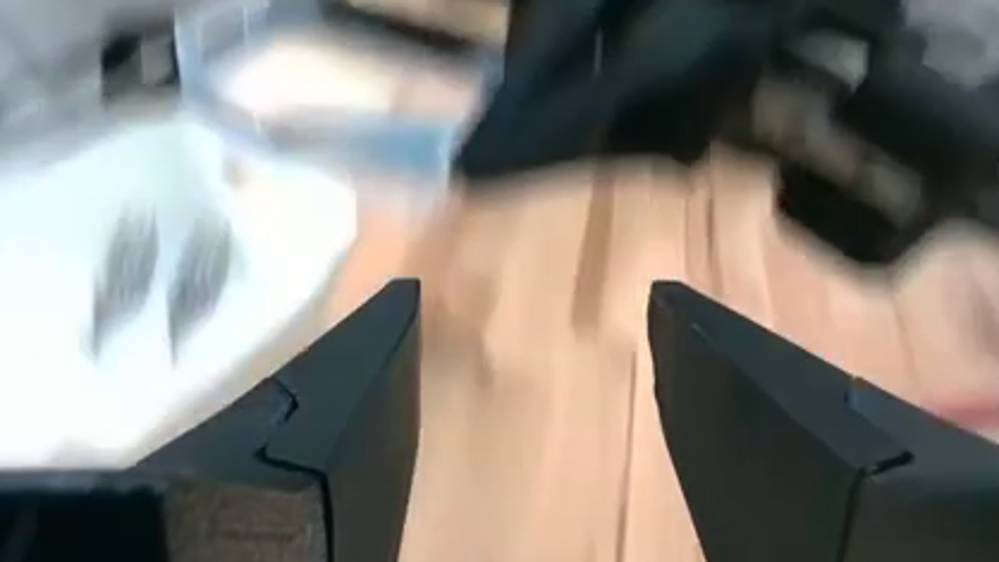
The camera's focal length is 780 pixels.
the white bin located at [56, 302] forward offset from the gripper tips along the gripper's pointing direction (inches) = 10
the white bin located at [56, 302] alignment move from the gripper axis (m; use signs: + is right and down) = -0.22, 0.13
